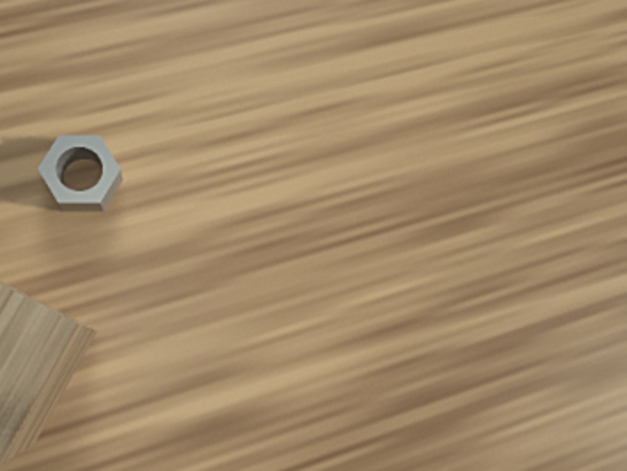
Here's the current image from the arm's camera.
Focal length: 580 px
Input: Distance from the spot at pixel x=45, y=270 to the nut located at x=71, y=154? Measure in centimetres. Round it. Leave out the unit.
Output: 3
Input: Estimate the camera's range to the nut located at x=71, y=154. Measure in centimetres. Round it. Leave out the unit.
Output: 16
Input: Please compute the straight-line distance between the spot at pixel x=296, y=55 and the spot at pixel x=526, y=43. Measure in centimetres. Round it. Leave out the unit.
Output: 8
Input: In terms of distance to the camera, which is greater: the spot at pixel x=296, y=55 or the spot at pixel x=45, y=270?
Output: spot at pixel x=296, y=55
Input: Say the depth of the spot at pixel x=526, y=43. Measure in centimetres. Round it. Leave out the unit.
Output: 21
